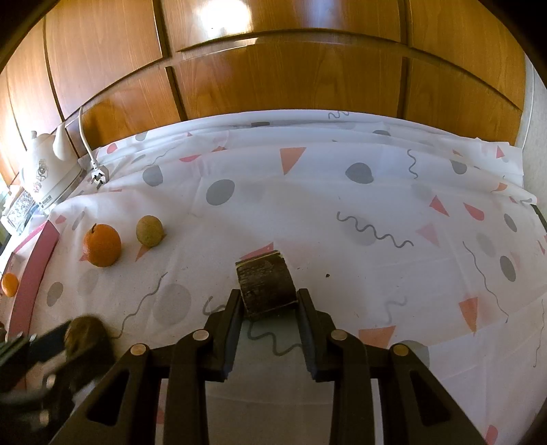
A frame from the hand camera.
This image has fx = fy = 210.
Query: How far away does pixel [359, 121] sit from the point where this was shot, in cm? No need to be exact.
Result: roughly 26 cm
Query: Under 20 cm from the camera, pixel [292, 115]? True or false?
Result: false
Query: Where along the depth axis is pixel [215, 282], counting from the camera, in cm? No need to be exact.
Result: roughly 13 cm
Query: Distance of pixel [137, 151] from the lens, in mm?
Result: roughly 317 mm
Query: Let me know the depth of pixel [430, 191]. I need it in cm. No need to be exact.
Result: roughly 17 cm
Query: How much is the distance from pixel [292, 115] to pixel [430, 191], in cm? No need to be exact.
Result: roughly 22 cm
